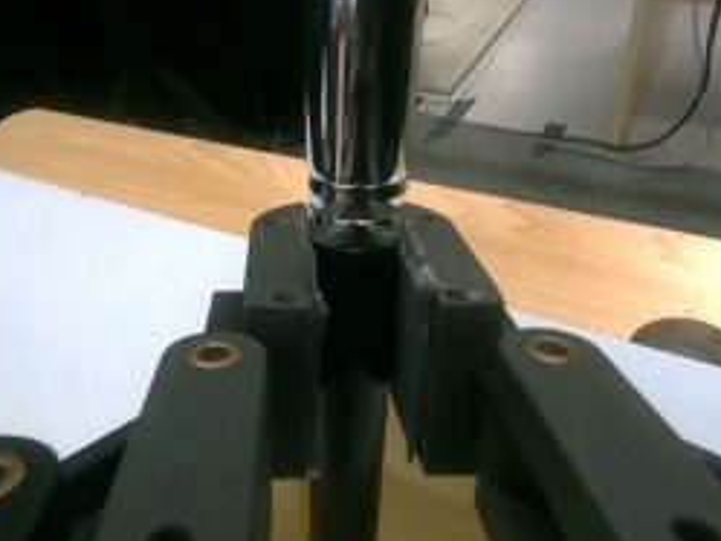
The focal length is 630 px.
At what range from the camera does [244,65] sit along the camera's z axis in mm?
1375

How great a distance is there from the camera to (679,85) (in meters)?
1.65

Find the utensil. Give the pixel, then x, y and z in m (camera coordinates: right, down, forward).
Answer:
[360, 73], at (0.000, -0.026, 0.084)

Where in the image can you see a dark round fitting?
(687, 345)

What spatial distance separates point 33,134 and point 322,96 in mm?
505

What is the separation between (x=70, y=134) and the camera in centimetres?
49.4

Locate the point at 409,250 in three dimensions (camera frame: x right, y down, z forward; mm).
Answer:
(7, -3, 96)

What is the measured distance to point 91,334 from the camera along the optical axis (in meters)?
0.31

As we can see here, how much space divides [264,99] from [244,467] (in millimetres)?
1472

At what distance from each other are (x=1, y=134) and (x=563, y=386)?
22.29 inches

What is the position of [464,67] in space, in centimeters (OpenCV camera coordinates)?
(29.4, -58.2, 184.8)

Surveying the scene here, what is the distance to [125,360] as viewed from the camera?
294 mm

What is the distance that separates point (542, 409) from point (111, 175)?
1.435ft

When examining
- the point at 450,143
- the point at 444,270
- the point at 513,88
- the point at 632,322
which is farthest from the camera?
the point at 513,88

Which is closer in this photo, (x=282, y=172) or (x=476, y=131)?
(x=282, y=172)

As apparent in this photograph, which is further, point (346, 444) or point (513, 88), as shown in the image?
point (513, 88)

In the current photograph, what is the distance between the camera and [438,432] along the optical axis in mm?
85

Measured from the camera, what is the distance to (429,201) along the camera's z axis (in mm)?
390

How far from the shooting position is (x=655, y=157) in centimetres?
145.7
